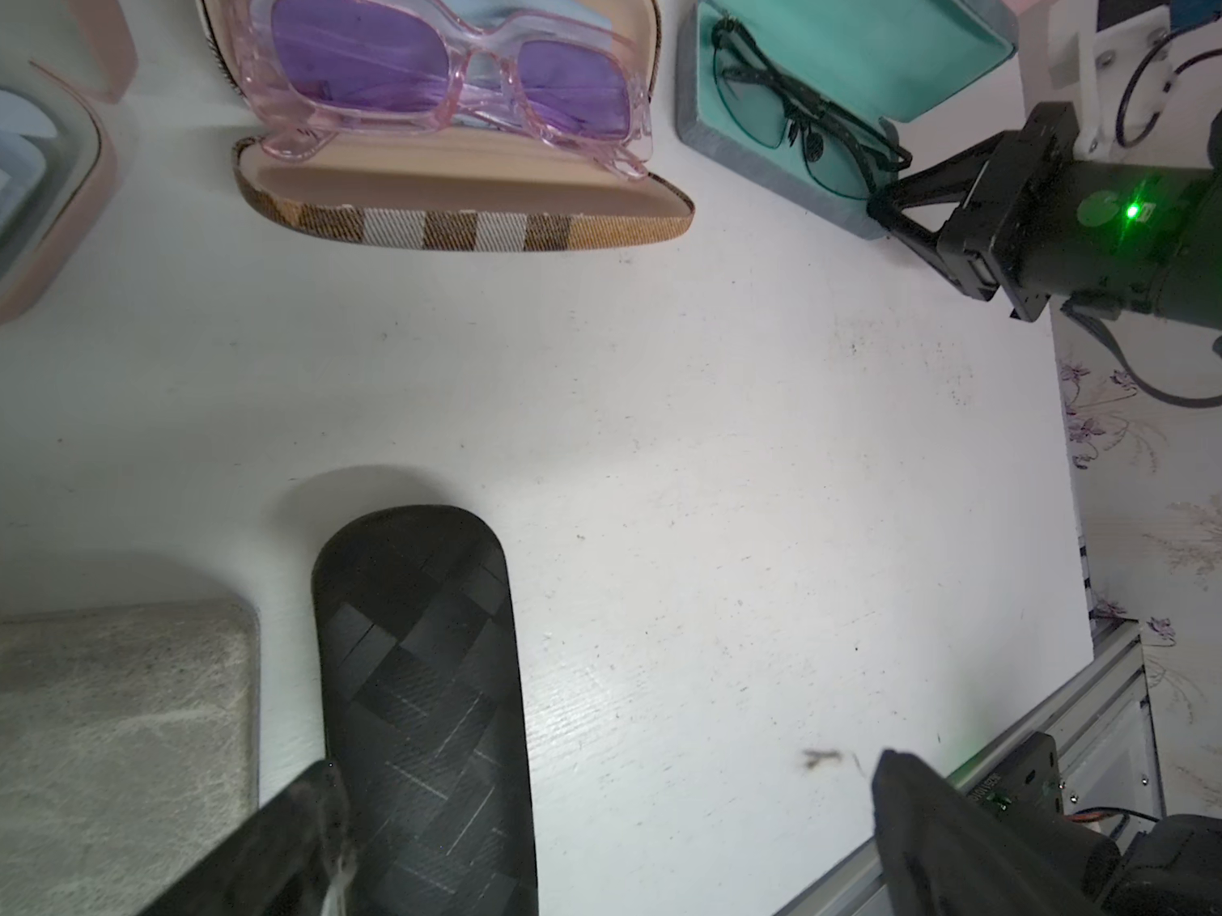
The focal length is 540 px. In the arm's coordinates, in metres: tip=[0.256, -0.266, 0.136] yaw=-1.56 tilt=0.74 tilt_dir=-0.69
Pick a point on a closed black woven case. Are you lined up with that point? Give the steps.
Closed black woven case: at (421, 713)
Going straight down, the gripper lands at: (474, 663)
Offset right in the picture: about -0.016 m
Offset up in the picture: about -0.013 m
Picture right, in the arm's axes = (cos(yaw), sin(yaw)) = (cos(-1.56), sin(-1.56)) = (0.011, -1.000)
Picture up, in the arm's axes = (-sin(yaw), cos(yaw)) = (1.000, 0.011)
Move = offset right * picture right + offset up * picture up = -0.016 * (0.011, -1.000) + (-0.013) * (1.000, 0.011) = (-0.013, 0.016) m
Goal = tip + move = (0.256, -0.266) + (-0.013, 0.016) = (0.243, -0.250) m
Distance to move = sqrt((-0.013)^2 + 0.016^2) = 0.021 m
Lined up (within 0.02 m)? 0.021 >= 0.02, so no
